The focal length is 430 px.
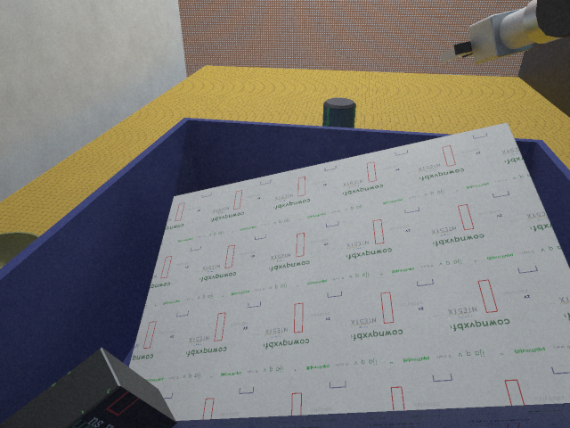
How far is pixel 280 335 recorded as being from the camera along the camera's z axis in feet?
0.902

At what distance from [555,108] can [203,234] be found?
111.6 centimetres

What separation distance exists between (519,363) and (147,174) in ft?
1.137

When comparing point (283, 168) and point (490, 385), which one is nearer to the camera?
point (490, 385)

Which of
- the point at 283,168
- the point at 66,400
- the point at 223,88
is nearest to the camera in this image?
the point at 66,400

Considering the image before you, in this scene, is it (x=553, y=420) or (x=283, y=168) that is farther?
(x=283, y=168)

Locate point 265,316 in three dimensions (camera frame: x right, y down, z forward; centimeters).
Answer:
(-1.3, 6.8, 28.7)

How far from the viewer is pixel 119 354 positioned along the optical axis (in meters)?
0.403

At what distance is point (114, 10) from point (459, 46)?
2.870ft

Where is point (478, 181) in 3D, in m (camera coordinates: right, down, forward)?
(0.133, -0.022, 0.293)

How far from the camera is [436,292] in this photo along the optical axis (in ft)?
0.843

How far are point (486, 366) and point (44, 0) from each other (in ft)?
3.263

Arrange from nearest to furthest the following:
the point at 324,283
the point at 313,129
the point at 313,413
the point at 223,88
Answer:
1. the point at 313,413
2. the point at 324,283
3. the point at 313,129
4. the point at 223,88

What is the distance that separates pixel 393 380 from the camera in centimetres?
23.5

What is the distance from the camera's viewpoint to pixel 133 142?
35.69 inches

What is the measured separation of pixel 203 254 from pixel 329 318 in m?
0.122

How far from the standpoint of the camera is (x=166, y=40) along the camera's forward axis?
55.37 inches

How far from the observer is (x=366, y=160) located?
34.1 centimetres

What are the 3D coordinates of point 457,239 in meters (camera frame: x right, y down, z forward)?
(0.110, 0.016, 0.273)

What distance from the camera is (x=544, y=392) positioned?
0.208m

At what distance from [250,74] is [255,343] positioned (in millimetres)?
1281

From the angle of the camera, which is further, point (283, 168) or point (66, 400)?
point (283, 168)

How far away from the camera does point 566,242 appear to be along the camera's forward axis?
0.364 m
